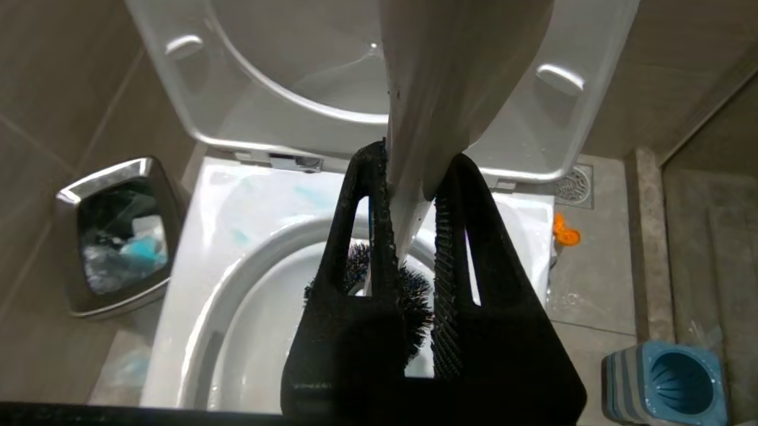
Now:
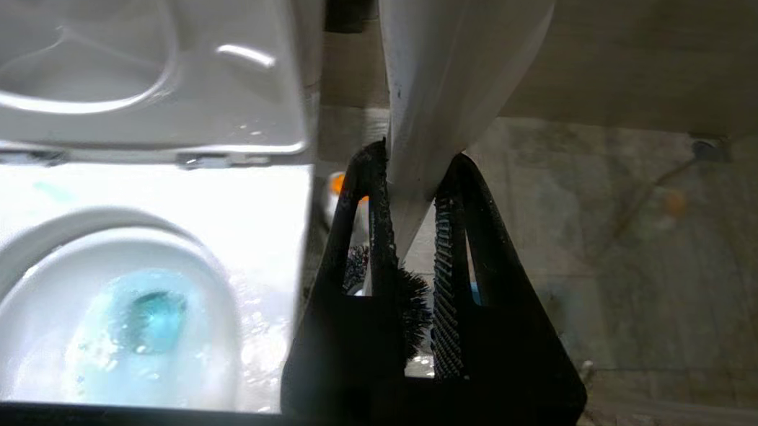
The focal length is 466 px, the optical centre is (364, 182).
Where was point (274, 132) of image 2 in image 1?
[538, 159]
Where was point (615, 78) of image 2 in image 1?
out of view
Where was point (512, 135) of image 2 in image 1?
[714, 191]
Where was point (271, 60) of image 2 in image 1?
[581, 83]
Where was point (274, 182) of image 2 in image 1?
[517, 209]
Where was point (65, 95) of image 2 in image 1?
[361, 107]
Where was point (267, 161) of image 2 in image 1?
[512, 187]
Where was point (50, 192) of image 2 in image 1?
[308, 197]
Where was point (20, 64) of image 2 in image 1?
[341, 76]
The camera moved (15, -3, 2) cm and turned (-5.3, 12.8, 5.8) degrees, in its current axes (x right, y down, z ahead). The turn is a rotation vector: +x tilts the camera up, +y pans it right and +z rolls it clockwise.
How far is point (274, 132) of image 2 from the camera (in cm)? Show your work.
In image 1: (538, 159)
Lens distortion: small
Corrected for the turn = (538, 159) rotated by (5.3, -12.8, -5.8) degrees = (423, 106)
Parallax in x = 423 - 274 = 149 px
Pixels from centre = 423 - 364 = 59 px
Depth = (focal length × move right - pixels from centre × move ahead) / parallax = (466 × 15 - 59 × 2) / 149 = (6990 - 118) / 149 = 6872 / 149 = 46.1 cm
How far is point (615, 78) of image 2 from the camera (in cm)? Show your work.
In image 1: out of view, so can't triangulate
Depth by eye ≈ 89.4 cm
